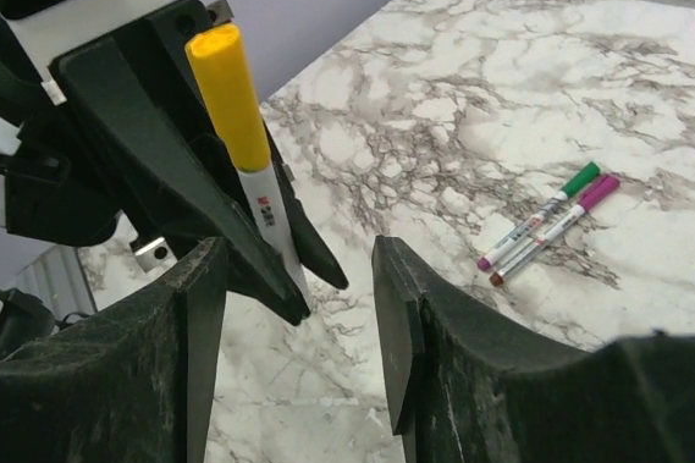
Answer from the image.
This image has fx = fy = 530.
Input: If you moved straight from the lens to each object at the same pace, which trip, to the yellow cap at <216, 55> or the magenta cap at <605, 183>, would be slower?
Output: the magenta cap
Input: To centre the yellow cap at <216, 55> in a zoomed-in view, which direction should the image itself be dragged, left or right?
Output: right
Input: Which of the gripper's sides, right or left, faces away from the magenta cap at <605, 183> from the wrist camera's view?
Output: left
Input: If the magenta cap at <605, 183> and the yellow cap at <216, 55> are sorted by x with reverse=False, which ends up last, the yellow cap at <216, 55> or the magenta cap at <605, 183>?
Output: the magenta cap
